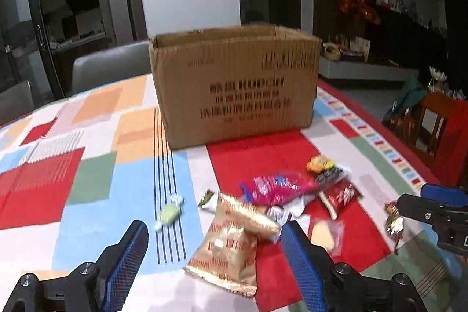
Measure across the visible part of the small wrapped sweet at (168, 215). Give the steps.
True size ≈ 4.6 cm
Edge pixels: (158, 230), (181, 196)
Apparent size = sqrt((181 - 158)^2 + (230 - 196)^2) = 41 px
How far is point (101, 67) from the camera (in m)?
0.660
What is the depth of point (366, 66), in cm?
195.2
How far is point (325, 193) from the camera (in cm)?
23.0
